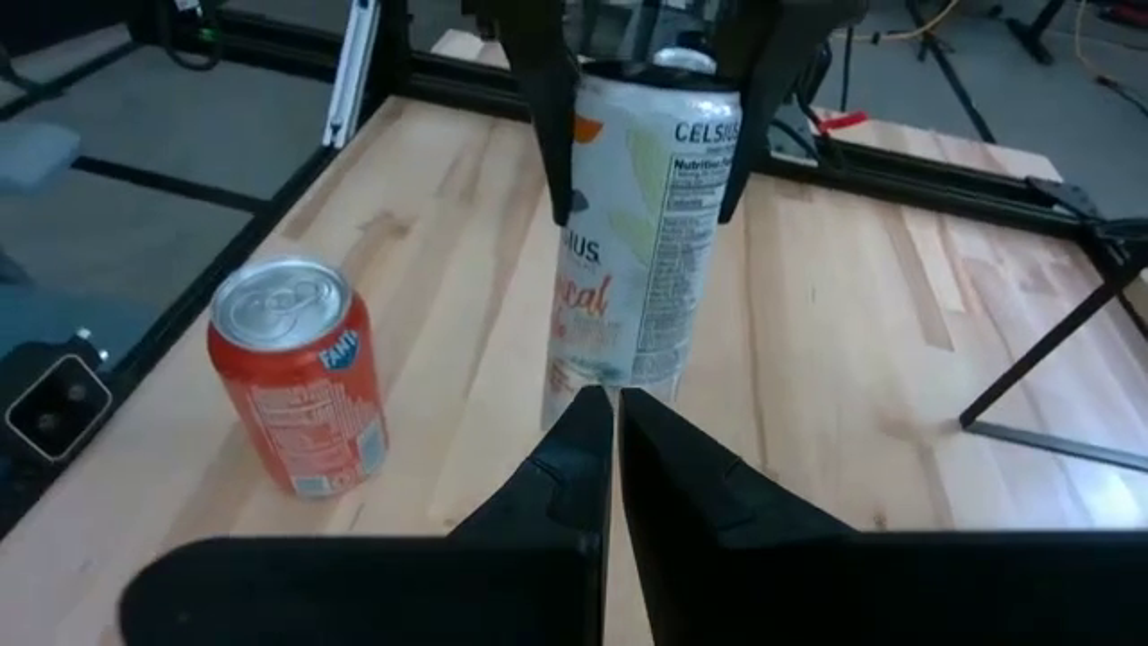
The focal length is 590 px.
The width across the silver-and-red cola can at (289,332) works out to 0.061m.
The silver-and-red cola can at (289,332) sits 0.233m from the camera.
